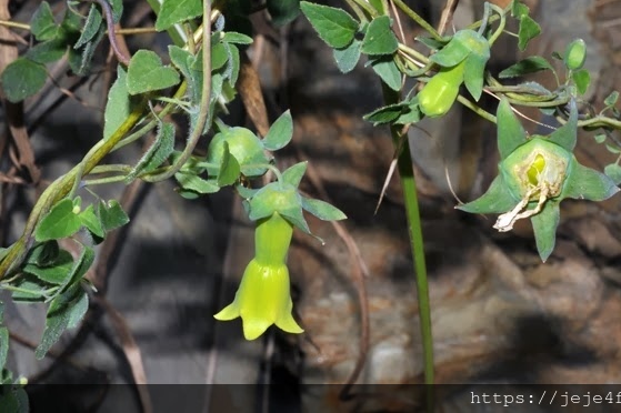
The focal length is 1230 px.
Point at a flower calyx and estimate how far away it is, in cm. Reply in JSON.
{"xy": [538, 178], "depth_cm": 21.3}
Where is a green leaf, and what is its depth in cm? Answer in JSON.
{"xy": [62, 318], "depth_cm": 21.9}
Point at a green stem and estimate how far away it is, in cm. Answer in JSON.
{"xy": [413, 237], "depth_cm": 28.4}
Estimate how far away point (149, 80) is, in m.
0.21
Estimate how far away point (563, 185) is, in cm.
21.5
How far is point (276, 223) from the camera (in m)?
0.22
